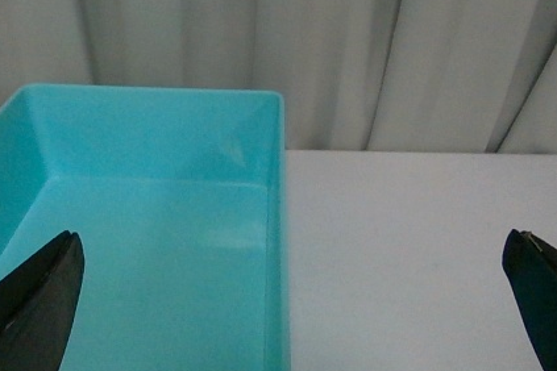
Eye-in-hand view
remaining TCP advance to the blue box near (148, 92)?
34.4 cm
How far should the hand move laterally to line up with the blue box near (148, 92)?
left by 8.9 cm
